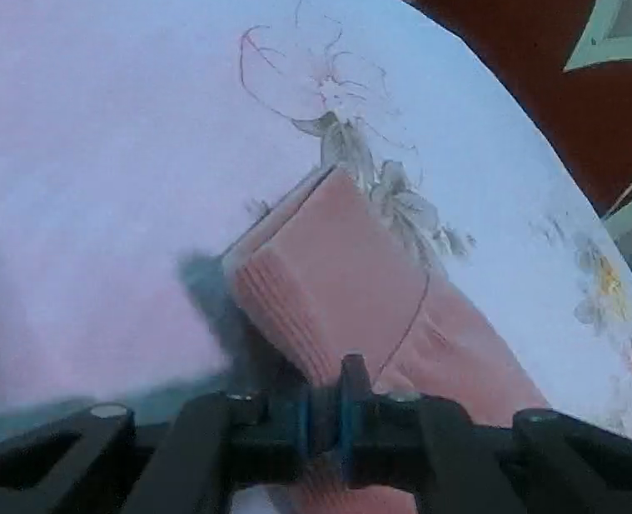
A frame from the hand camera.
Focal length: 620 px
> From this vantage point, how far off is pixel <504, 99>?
In this image, the depth of pixel <504, 99> is roughly 0.488 m.
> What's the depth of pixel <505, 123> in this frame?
Pixel <505, 123> is at a depth of 0.452 m.
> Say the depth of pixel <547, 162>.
The depth of pixel <547, 162> is 0.489 m.
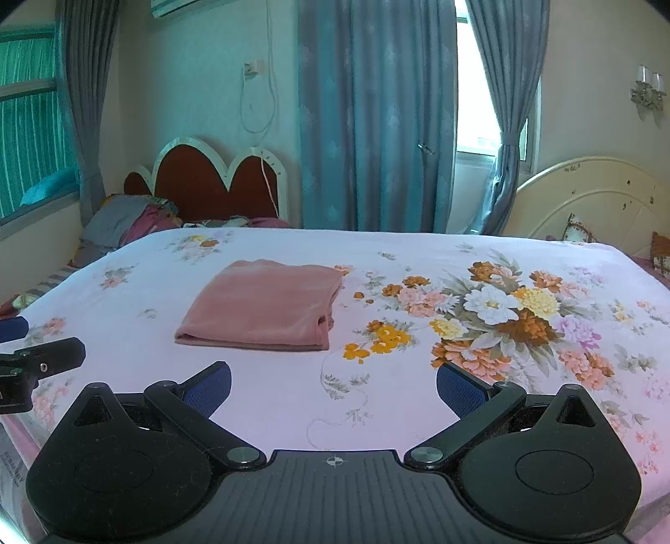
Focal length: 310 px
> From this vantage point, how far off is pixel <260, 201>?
In this image, the depth of pixel <260, 201> is roughly 1.796 m.
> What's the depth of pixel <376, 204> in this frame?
Pixel <376, 204> is at a depth of 1.661 m.
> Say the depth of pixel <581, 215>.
The depth of pixel <581, 215> is 1.367 m.
